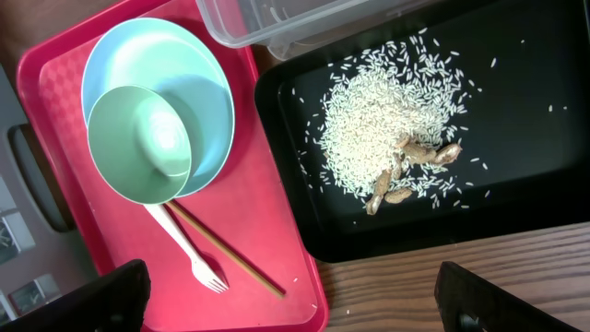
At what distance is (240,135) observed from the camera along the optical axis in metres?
0.315

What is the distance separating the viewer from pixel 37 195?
383 millimetres

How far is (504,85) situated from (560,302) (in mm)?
212

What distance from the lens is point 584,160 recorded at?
244 millimetres

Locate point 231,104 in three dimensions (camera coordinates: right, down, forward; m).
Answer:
(-0.059, -0.059, 0.292)

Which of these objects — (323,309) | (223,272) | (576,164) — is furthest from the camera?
(223,272)

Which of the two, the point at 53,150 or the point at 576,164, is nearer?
the point at 576,164

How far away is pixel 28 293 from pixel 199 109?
0.302 metres

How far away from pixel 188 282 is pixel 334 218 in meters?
0.213

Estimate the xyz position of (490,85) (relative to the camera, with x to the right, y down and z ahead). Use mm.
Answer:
(166, -67, 247)

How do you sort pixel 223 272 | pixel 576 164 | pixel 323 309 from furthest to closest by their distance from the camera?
1. pixel 223 272
2. pixel 323 309
3. pixel 576 164

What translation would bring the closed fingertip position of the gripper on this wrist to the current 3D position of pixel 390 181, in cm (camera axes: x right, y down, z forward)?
(9.3, -2.0, 18.7)

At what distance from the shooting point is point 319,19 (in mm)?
181

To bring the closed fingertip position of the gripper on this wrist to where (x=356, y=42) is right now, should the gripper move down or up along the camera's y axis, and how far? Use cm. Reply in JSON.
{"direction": "up", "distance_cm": 13.5}

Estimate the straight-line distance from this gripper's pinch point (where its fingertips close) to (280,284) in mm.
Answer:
276

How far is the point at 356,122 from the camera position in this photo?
27.7 cm

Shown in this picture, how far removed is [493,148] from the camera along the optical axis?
0.848 ft

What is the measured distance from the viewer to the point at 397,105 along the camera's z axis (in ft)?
0.867

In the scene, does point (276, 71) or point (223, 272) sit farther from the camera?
point (223, 272)

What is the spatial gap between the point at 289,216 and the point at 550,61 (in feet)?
0.867

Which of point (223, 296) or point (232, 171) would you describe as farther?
point (223, 296)

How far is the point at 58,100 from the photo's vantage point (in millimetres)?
362

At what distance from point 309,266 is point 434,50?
0.245 meters

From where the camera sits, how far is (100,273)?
1.322 feet

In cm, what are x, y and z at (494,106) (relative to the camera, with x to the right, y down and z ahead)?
(17.1, -5.0, 25.0)

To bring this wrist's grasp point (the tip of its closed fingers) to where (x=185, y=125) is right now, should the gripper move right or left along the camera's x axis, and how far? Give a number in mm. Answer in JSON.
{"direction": "left", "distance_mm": 100}

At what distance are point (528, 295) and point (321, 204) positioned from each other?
21.6 centimetres
